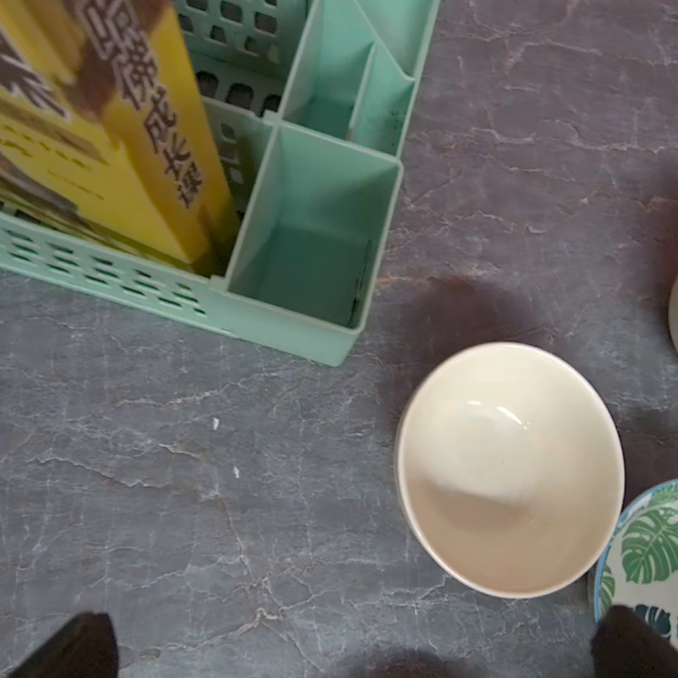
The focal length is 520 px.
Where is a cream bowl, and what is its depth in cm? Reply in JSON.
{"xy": [508, 464], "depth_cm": 30.4}
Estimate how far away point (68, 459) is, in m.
0.289
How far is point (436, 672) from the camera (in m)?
0.290
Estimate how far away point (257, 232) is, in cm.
26.3
